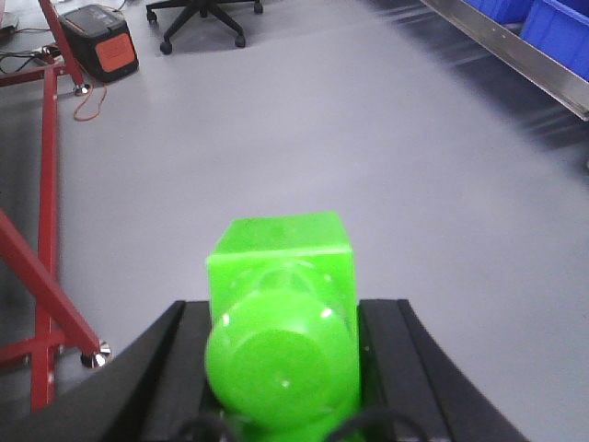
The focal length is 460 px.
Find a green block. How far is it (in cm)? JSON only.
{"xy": [282, 366], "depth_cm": 8.9}
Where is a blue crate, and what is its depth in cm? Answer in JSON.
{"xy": [557, 25], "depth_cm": 149.2}
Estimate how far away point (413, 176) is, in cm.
170.3
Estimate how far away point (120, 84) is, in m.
2.162
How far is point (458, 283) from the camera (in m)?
1.398
